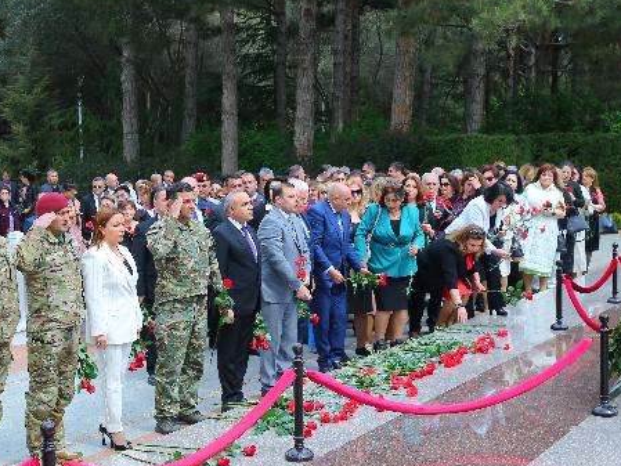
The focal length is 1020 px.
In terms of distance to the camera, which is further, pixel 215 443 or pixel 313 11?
pixel 313 11

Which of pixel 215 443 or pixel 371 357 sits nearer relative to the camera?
pixel 215 443

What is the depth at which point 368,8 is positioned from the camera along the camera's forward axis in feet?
133

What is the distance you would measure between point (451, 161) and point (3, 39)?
90.4 ft

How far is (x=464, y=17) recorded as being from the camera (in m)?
24.0

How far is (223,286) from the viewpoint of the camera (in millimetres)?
8385

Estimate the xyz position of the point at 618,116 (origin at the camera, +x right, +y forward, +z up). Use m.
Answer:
(8.90, 29.60, 3.35)

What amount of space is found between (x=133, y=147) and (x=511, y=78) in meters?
14.4

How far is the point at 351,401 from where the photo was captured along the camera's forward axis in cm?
819

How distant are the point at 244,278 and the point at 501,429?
250 cm

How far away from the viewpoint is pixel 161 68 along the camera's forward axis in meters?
42.5

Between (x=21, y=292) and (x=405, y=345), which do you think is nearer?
(x=405, y=345)

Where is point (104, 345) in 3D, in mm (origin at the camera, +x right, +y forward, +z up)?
(-1524, 7518, -829)

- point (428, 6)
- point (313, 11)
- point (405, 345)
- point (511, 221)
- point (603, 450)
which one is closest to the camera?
point (603, 450)

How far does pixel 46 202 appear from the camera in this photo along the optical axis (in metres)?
7.13

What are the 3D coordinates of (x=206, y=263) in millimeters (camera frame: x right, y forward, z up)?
(-839, 8241, -246)

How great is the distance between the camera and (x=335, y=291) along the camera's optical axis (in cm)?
1021

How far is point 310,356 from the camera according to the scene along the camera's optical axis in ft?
36.1

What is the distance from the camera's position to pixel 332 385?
6.68 m

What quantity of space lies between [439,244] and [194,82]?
28.9m

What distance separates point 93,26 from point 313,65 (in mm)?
6996

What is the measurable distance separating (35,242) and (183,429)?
181 centimetres

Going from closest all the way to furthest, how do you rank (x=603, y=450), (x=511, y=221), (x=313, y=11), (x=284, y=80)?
(x=603, y=450)
(x=511, y=221)
(x=313, y=11)
(x=284, y=80)
